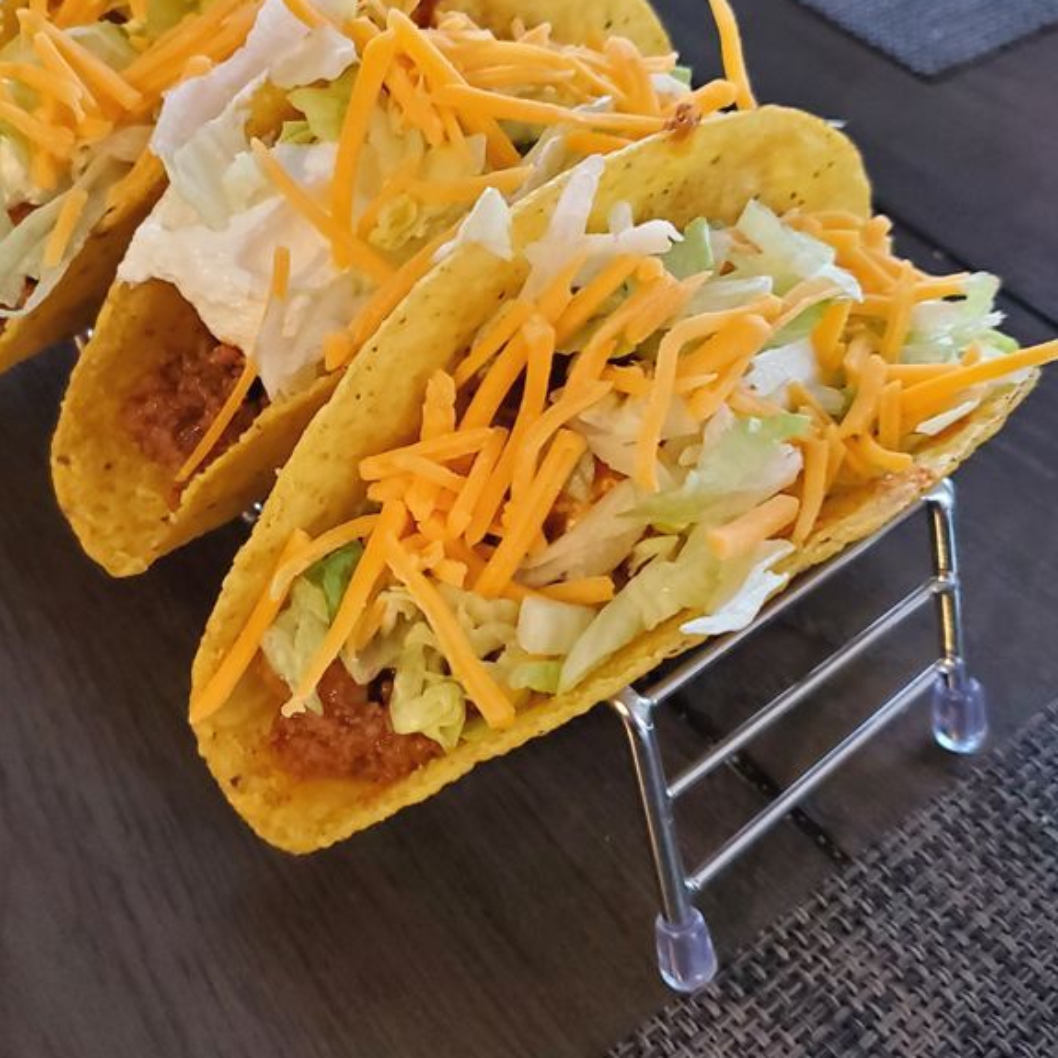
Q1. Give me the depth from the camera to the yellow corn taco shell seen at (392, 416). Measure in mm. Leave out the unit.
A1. 323

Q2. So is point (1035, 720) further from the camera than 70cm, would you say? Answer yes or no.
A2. No

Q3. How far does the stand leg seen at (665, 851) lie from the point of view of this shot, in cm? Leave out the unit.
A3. 33

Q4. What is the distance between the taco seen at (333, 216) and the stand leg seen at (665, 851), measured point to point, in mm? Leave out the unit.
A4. 99

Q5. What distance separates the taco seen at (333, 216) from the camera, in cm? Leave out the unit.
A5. 33

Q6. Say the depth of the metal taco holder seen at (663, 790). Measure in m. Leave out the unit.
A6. 0.32

